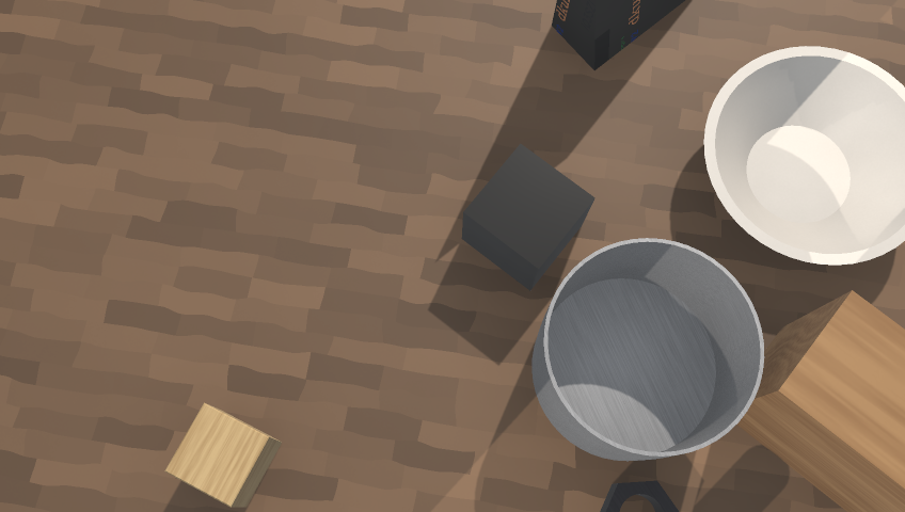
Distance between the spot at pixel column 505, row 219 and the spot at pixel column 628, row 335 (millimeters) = 69
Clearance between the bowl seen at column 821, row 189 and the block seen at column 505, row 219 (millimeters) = 49
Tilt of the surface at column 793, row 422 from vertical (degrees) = 0
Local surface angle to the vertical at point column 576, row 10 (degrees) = 0
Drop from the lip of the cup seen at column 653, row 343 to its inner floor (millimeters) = 50
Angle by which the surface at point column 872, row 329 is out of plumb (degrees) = 90
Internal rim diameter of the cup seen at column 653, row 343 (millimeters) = 72
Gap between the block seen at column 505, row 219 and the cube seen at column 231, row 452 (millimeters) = 109
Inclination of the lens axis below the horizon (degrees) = 75
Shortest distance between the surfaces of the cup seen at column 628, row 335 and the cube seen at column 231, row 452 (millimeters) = 101
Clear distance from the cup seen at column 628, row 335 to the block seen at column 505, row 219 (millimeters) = 11
